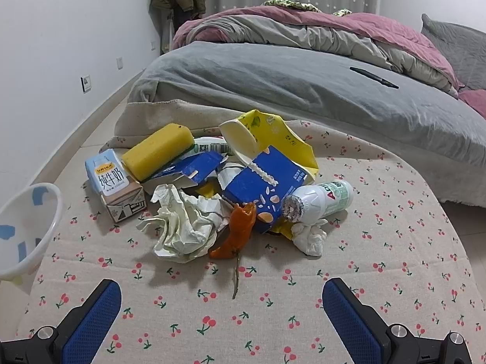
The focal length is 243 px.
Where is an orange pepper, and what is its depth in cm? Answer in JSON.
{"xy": [235, 235], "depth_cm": 22.1}
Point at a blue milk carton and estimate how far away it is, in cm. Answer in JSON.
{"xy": [111, 184], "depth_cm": 26.8}
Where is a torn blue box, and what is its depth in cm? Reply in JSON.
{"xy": [261, 184], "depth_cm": 24.3}
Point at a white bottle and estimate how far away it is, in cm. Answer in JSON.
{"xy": [319, 199], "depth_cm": 21.8}
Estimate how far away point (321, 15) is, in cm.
78.2
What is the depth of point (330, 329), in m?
0.184
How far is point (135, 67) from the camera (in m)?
1.587
